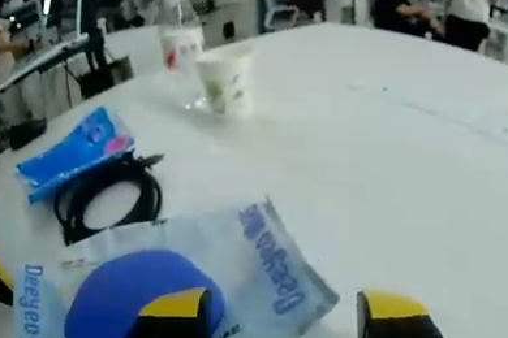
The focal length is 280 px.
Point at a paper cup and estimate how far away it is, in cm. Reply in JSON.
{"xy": [225, 66], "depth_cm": 28.2}
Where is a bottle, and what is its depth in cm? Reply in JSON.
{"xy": [181, 31], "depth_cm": 30.7}
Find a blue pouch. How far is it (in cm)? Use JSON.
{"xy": [100, 138], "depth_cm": 26.0}
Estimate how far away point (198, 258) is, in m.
0.17
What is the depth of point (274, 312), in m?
0.12
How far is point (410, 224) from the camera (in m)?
0.18
